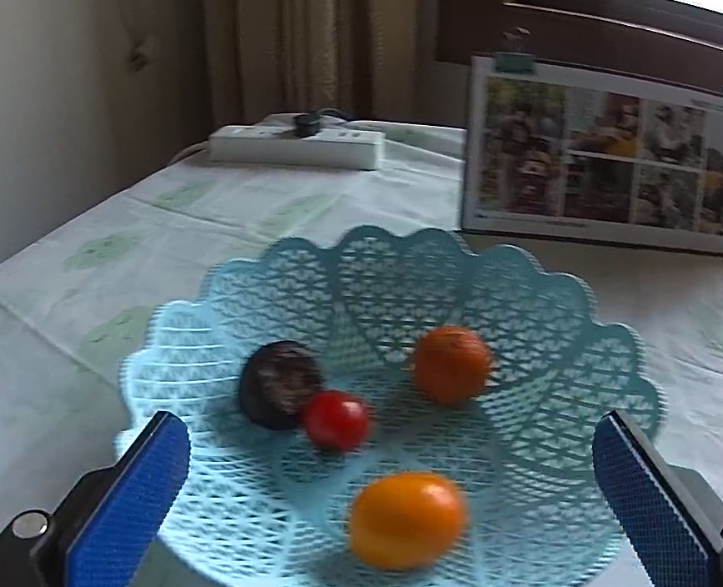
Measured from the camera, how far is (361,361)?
0.273 meters

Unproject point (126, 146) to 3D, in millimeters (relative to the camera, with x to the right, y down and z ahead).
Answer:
(-391, -238, 760)

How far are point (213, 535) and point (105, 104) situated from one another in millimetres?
749

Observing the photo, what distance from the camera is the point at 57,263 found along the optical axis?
0.364m

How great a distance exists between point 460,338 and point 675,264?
9.88 inches

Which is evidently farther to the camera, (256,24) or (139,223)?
(256,24)

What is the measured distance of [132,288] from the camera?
33.6 centimetres

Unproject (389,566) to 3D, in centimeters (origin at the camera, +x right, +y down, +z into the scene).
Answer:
(0.9, 9.7, 16.3)

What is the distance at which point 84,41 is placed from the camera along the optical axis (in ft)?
2.048

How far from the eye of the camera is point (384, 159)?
21.12 inches

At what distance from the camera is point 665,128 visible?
35.6 cm

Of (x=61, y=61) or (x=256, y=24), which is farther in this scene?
(x=256, y=24)

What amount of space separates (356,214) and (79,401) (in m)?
0.264

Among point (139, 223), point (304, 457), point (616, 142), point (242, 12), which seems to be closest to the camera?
point (304, 457)

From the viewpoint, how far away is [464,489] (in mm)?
207

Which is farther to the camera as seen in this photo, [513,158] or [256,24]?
[256,24]

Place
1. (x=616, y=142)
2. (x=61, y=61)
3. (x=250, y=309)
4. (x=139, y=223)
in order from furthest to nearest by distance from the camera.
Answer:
1. (x=61, y=61)
2. (x=139, y=223)
3. (x=616, y=142)
4. (x=250, y=309)

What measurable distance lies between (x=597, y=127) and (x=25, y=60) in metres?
0.715

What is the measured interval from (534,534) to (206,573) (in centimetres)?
11.9

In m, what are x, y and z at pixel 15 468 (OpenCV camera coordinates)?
(-0.175, 0.089, 0.205)

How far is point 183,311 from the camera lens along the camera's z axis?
0.759 feet

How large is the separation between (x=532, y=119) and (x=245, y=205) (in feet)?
0.828

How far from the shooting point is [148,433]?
0.318ft
